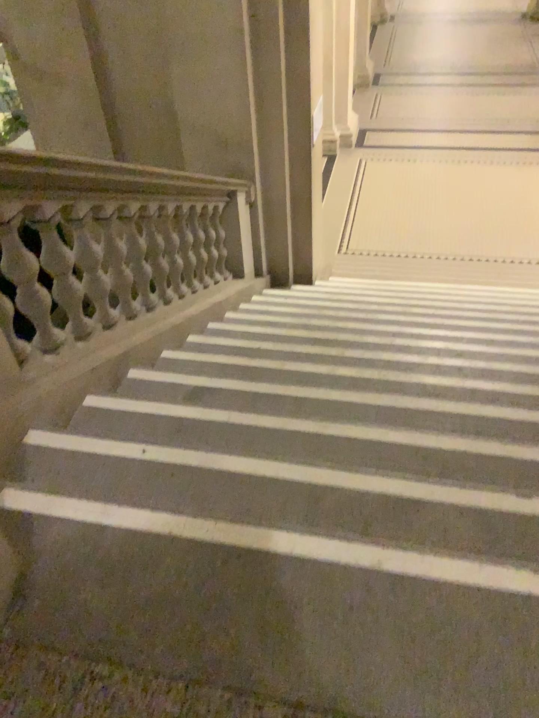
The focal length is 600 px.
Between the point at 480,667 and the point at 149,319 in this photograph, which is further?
the point at 149,319

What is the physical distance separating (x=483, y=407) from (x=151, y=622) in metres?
1.52

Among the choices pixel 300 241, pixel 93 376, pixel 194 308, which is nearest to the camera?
pixel 93 376

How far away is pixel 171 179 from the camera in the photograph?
2848 mm

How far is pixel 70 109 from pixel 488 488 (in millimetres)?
3945

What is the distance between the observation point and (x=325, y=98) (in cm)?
476

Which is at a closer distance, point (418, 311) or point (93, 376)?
point (93, 376)

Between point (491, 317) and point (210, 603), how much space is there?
3.23 meters

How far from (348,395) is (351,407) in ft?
0.42

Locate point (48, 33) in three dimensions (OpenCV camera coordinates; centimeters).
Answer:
(-148, -213, 398)

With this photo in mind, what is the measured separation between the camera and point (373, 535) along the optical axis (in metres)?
1.30

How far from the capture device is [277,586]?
124 cm

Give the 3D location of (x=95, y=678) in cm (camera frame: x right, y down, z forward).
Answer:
(-33, 62, 113)

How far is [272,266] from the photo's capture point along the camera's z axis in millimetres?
4902

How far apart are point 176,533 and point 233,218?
309 centimetres

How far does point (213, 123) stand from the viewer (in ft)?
13.5

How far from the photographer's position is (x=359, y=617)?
3.88 ft

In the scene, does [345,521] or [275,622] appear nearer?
[275,622]

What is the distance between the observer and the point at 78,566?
1.30m

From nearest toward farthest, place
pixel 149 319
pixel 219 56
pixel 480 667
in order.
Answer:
pixel 480 667 < pixel 149 319 < pixel 219 56

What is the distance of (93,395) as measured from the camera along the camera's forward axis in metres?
2.17

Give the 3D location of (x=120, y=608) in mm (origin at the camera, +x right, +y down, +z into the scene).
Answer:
(-304, 531, 1228)

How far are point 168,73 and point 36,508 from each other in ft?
11.4
